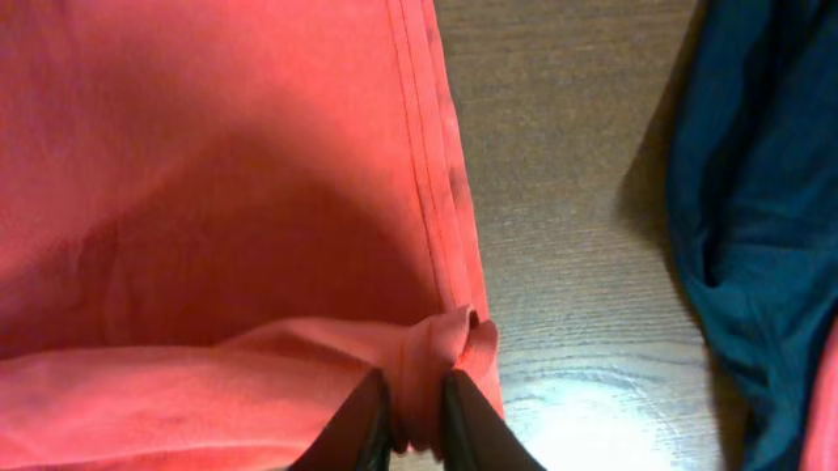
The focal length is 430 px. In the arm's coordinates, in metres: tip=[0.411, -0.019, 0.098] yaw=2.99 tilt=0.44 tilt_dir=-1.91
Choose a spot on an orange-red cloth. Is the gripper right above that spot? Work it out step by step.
Orange-red cloth: pixel (240, 259)
Where the gripper would land: (399, 319)
Gap right in the image ≈ -0.064 m
Gap up in the image ≈ 0.024 m
Image right, in the arm's axes = (cos(yaw), sin(yaw)) = (cos(2.99), sin(2.99)) = (-0.989, 0.151)
Image up, in the arm's axes = (-sin(yaw), cos(yaw)) = (-0.151, -0.989)
Move = gap right * image right + gap up * image up = -0.064 * (-0.989, 0.151) + 0.024 * (-0.151, -0.989) = (0.060, -0.033) m
New position = tip + move = (0.411, -0.019) + (0.060, -0.033) = (0.471, -0.052) m
Distance to move = sqrt(0.060^2 + (-0.033)^2) = 0.068 m
Lined up (within 0.02 m)? 0.068 >= 0.02, so no
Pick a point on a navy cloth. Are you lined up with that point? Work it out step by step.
Navy cloth: pixel (752, 178)
Where the gripper would land: (399, 319)
Gap right in the image ≈ 0.156 m
Gap up in the image ≈ 0.060 m
Image right, in the arm's axes = (cos(yaw), sin(yaw)) = (cos(2.99), sin(2.99)) = (-0.989, 0.151)
Image up, in the arm's axes = (-sin(yaw), cos(yaw)) = (-0.151, -0.989)
Move = gap right * image right + gap up * image up = 0.156 * (-0.989, 0.151) + 0.060 * (-0.151, -0.989) = (-0.163, -0.036) m
New position = tip + move = (0.411, -0.019) + (-0.163, -0.036) = (0.248, -0.055) m
Distance to move = sqrt((-0.163)^2 + (-0.036)^2) = 0.167 m
Lined up (within 0.02 m)? 0.167 >= 0.02, so no
